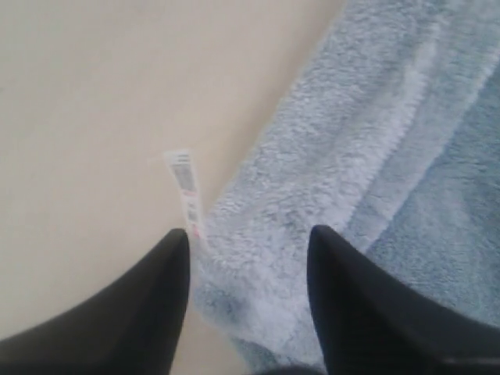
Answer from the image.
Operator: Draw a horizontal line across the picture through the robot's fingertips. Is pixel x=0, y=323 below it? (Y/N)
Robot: Y
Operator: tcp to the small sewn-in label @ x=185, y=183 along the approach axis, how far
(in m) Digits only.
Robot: 0.103
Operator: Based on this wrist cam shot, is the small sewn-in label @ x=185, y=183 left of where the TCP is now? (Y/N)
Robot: Y
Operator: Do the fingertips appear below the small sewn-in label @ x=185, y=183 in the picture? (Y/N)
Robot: Y
